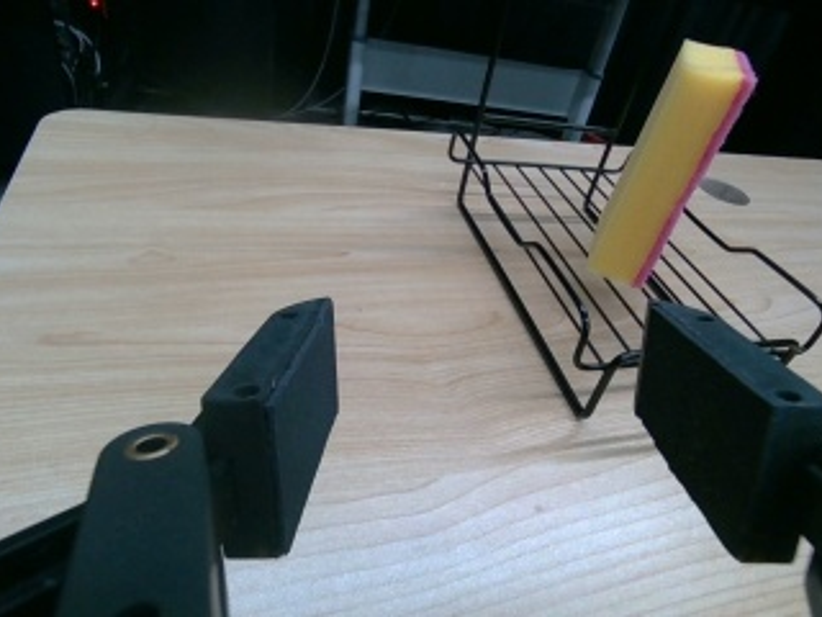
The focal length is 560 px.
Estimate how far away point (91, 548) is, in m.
0.051
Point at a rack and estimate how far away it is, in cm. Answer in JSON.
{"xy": [530, 201], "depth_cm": 41.9}
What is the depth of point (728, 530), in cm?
7.6
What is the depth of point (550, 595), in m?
0.197
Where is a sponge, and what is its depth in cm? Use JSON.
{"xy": [707, 86], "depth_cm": 23.0}
